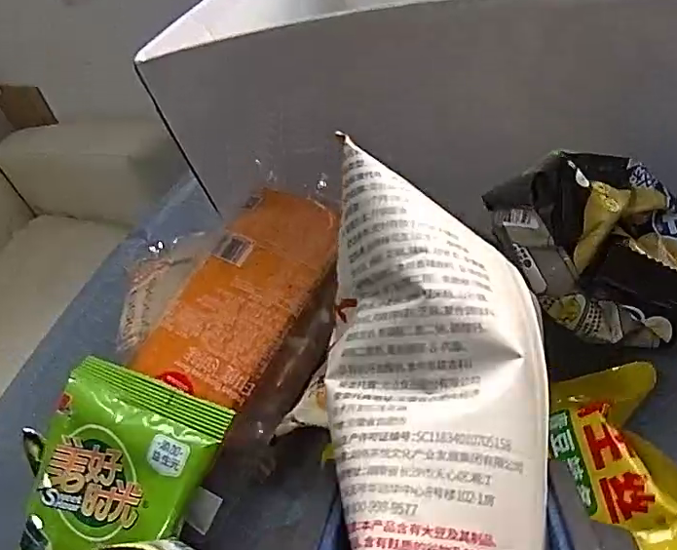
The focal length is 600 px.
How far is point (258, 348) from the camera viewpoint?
225mm

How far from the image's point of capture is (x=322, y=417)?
0.209 meters

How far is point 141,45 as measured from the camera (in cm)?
76.3

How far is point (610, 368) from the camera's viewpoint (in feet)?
0.639

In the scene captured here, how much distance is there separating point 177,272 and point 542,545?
0.760ft

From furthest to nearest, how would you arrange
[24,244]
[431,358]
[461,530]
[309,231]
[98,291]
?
[24,244]
[98,291]
[309,231]
[431,358]
[461,530]

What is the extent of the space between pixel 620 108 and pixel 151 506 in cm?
21.2

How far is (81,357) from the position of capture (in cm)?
33.1

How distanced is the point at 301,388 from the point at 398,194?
0.128 meters

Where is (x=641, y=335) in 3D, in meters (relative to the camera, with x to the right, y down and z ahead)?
(0.102, 0.020, 0.184)

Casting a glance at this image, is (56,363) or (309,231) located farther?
(56,363)

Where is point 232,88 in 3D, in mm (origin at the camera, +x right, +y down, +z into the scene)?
(-50, -85, 262)

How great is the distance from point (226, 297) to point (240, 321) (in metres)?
0.014

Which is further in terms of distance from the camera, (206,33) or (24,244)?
(24,244)

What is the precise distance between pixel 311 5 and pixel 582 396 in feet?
1.084

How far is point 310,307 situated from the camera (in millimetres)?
234

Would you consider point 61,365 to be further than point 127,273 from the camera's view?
No

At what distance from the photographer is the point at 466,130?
22.9 centimetres

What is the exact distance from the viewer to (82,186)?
98.9 centimetres

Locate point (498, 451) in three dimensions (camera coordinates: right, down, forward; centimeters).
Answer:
(2.6, 2.9, 9.3)

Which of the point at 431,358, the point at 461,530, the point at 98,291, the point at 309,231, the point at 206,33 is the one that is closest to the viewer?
the point at 461,530

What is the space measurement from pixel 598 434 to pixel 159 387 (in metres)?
0.153

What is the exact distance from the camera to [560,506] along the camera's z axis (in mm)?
92
